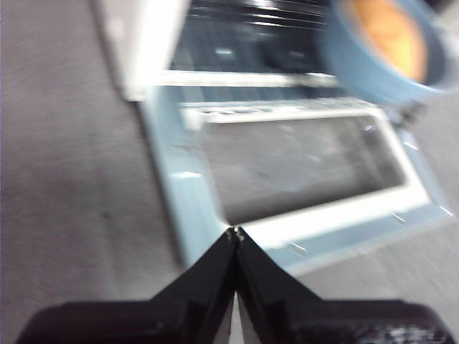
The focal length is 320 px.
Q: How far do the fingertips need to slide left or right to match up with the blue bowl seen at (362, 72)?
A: right: 10.9 cm
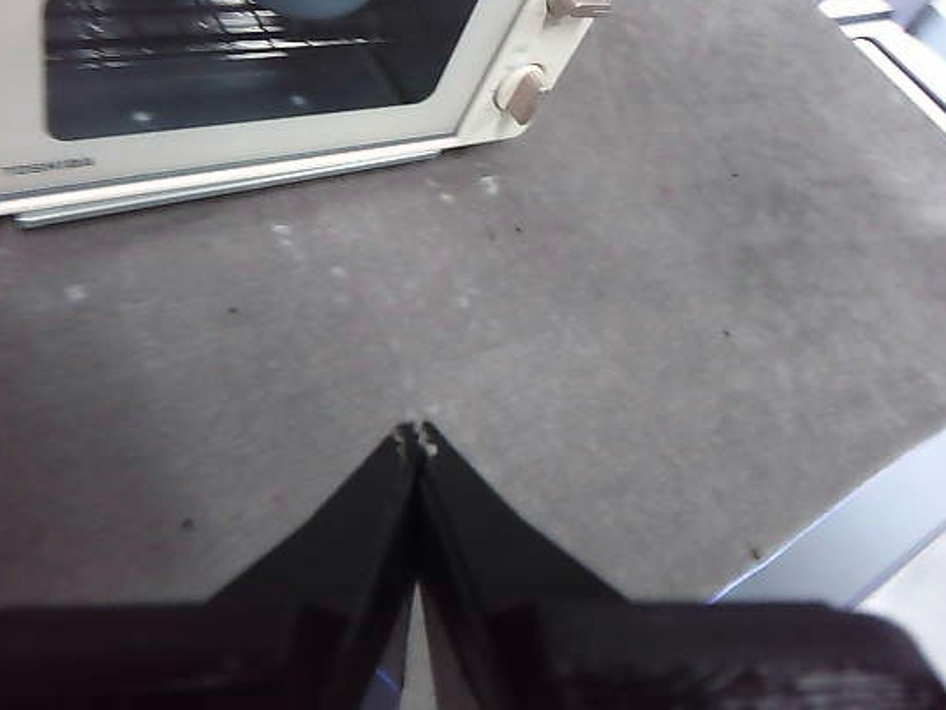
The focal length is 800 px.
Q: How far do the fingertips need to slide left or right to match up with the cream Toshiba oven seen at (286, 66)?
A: left: 6.7 cm
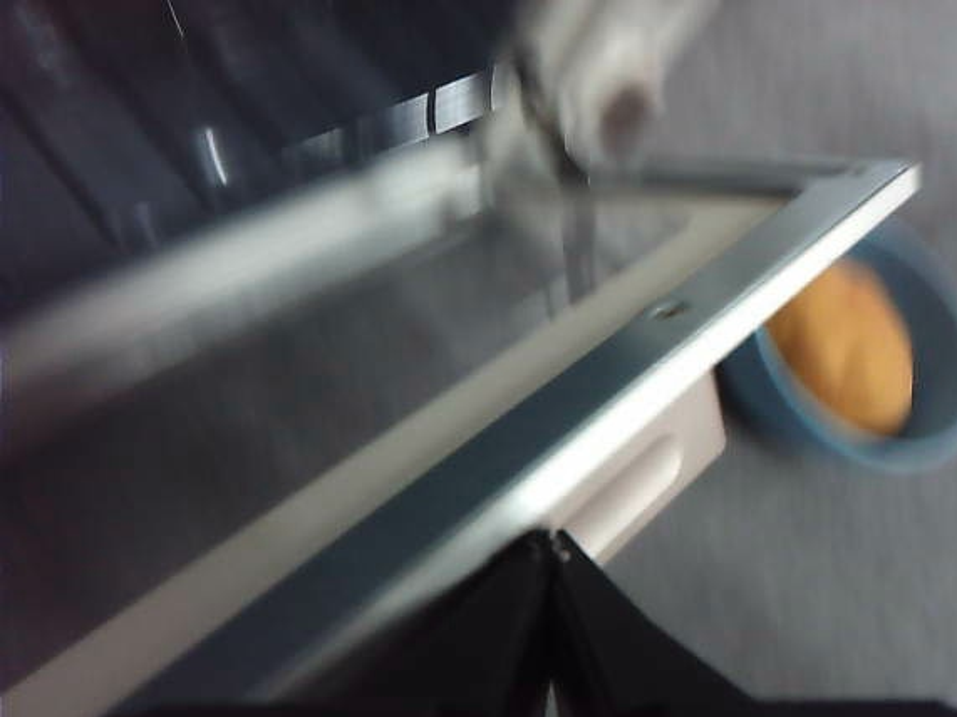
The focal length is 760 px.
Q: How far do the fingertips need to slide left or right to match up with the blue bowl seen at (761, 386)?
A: right: 9.0 cm
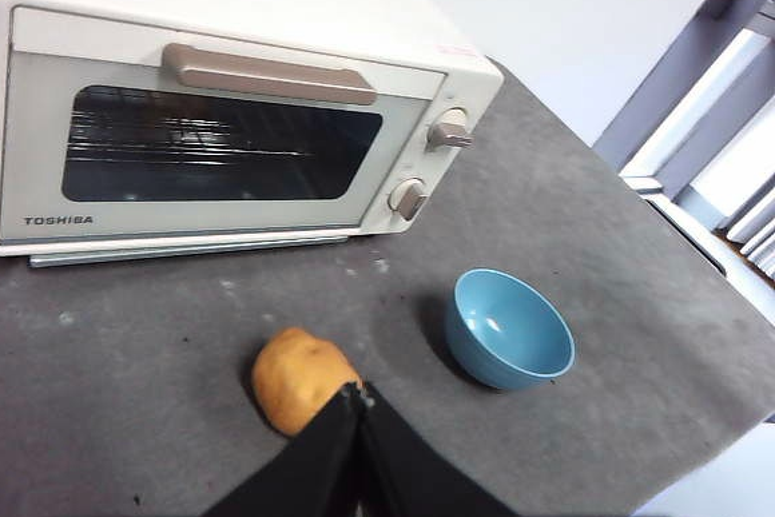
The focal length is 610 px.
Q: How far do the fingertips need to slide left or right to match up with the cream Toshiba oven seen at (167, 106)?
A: left: 11.6 cm
